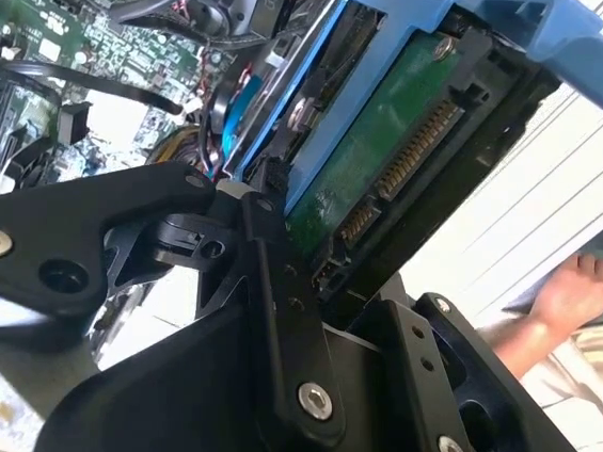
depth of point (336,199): 4 inches
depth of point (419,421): 3 inches
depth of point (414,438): 3 inches
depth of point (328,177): 5 inches
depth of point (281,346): 3 inches
